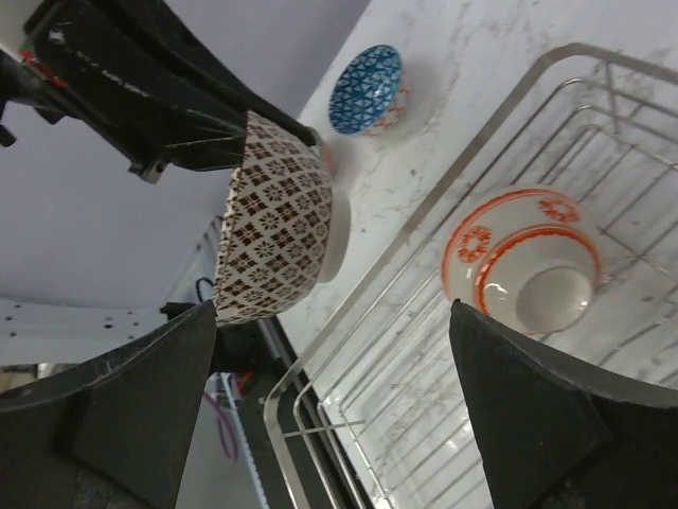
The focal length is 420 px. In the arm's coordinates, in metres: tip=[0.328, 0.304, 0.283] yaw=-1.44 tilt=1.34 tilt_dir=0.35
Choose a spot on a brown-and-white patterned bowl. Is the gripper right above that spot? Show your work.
Brown-and-white patterned bowl: pixel (286, 227)
Spot straight below the gripper: (555, 372)
Gap right in the image ≈ -0.025 m
Gap up in the image ≈ 0.042 m
Image right, in the arm's axes = (cos(yaw), sin(yaw)) = (cos(-1.44), sin(-1.44)) = (0.130, -0.991)
Image up, in the arm's axes = (-sin(yaw), cos(yaw)) = (0.991, 0.130)
Move = gap right * image right + gap up * image up = -0.025 * (0.130, -0.991) + 0.042 * (0.991, 0.130) = (0.038, 0.030) m
Target = tip + move = (0.328, 0.304) + (0.038, 0.030) = (0.366, 0.334) m
Distance to move = sqrt(0.038^2 + 0.030^2) = 0.048 m
Lined up (within 0.02 m)? 0.048 >= 0.02, so no
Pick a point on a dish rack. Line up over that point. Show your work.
Dish rack: pixel (587, 124)
Spot straight below the gripper: (555, 372)
Gap right in the image ≈ 0.069 m
Gap up in the image ≈ 0.206 m
Image right, in the arm's axes = (cos(yaw), sin(yaw)) = (cos(-1.44), sin(-1.44)) = (0.130, -0.991)
Image up, in the arm's axes = (-sin(yaw), cos(yaw)) = (0.991, 0.130)
Move = gap right * image right + gap up * image up = 0.069 * (0.130, -0.991) + 0.206 * (0.991, 0.130) = (0.213, -0.042) m
Target = tip + move = (0.328, 0.304) + (0.213, -0.042) = (0.541, 0.262) m
Distance to move = sqrt(0.213^2 + (-0.042)^2) = 0.217 m
Lined up before the move (within 0.02 m)? 0.217 >= 0.02, so no
